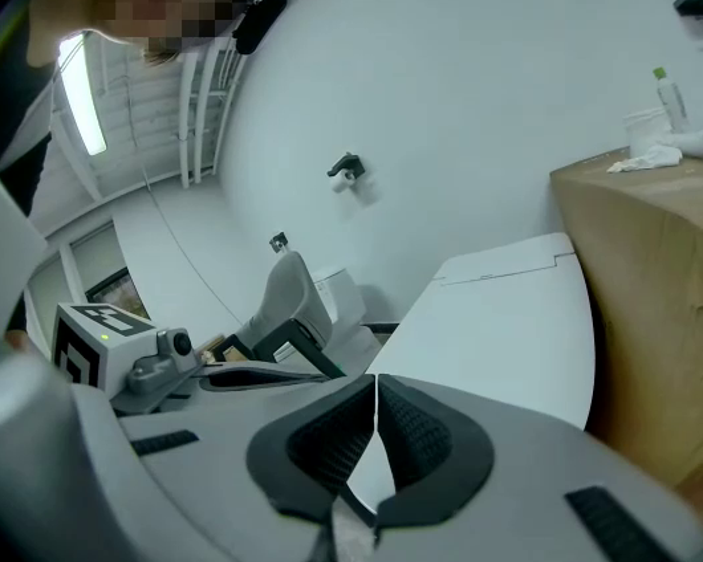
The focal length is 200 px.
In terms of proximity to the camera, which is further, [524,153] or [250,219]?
[250,219]

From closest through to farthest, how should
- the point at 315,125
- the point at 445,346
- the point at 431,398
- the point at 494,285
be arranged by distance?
the point at 431,398, the point at 445,346, the point at 494,285, the point at 315,125

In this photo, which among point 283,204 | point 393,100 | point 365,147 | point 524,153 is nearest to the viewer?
point 524,153

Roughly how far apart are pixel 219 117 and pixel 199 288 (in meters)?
2.003

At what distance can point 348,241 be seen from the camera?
4.120ft

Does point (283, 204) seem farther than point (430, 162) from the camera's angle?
Yes

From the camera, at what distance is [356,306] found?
1200mm

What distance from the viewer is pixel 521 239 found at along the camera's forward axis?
1.913 ft

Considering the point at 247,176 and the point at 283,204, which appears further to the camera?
the point at 247,176

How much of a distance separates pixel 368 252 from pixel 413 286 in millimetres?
337

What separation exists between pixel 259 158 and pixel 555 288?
2.035 meters

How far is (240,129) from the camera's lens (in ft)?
4.997

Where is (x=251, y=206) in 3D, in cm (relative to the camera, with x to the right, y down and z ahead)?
(-110.1, -80.1, 201.1)

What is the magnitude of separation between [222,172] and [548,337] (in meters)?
3.239

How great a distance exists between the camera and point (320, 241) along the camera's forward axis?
57.29 inches

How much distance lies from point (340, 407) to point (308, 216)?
1.464 meters

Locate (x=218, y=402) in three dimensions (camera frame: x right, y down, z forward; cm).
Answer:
(-7.9, 7.0, 9.7)

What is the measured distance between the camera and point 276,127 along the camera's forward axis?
1.197 m

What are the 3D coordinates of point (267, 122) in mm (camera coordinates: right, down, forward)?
(-671, -1185, 1233)

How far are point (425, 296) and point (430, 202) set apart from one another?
0.477 metres

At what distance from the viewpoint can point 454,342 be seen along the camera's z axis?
1.037 ft

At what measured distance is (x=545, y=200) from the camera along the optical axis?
46.5cm

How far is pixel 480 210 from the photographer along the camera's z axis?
0.648 meters
